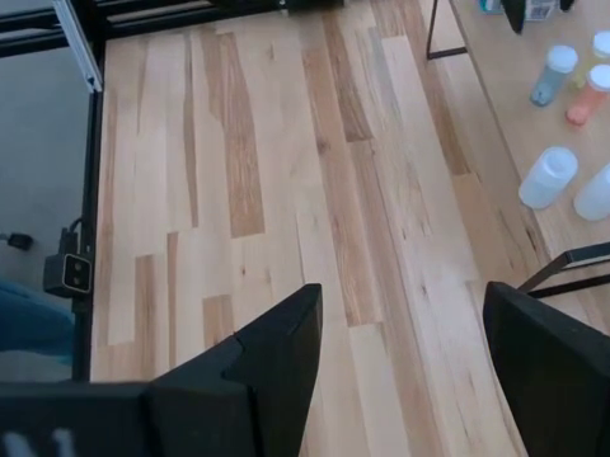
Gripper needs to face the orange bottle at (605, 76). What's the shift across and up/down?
21.0 centimeters to the right, 5.7 centimeters up
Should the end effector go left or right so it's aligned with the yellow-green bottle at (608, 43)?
right
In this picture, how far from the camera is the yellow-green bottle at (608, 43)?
approximately 39.3 centimeters
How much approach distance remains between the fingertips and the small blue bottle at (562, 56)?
approximately 32.8 centimeters
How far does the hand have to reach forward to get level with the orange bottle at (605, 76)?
approximately 31.1 centimeters
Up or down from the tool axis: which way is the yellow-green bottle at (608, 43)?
up
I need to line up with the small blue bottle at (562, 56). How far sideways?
17.5 centimeters to the right
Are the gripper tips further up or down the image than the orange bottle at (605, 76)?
down
